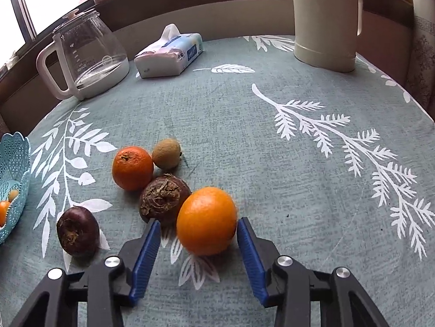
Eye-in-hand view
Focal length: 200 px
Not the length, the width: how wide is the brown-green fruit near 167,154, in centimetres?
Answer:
2.7
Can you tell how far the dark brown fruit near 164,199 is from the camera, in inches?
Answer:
5.5
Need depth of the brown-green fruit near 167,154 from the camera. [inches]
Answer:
6.9
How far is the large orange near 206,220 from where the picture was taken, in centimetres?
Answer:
10.9
